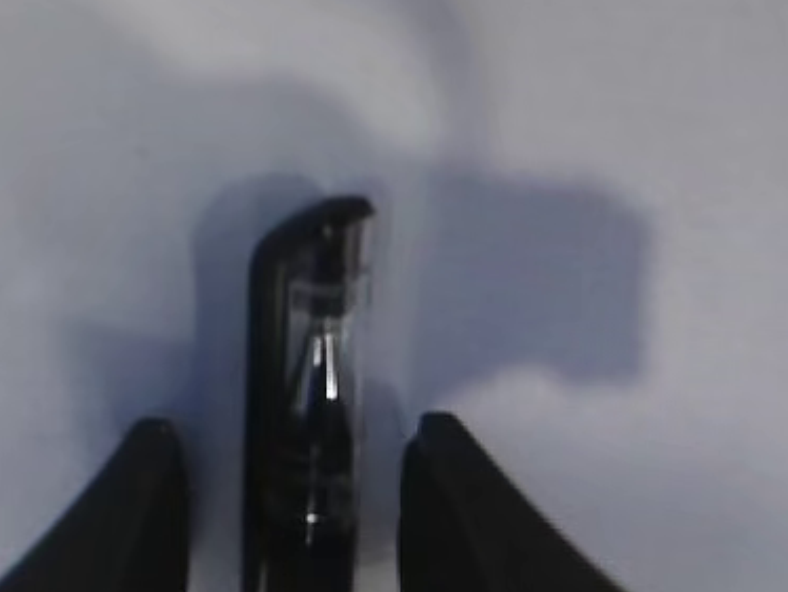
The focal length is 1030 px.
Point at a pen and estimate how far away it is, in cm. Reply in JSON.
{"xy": [308, 268], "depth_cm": 11.2}
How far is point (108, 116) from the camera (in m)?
0.112
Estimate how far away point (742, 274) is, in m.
0.123
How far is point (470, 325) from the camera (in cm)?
12.2
